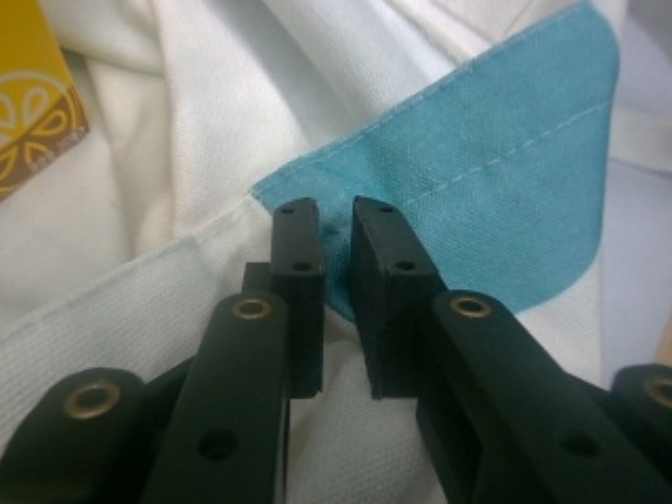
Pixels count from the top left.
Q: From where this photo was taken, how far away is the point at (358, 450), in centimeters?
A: 8.0 centimetres
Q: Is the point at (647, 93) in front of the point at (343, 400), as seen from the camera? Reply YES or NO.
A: NO
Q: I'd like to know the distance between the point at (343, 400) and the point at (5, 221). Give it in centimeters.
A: 10.6 centimetres
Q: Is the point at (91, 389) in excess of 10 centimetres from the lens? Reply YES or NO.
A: NO
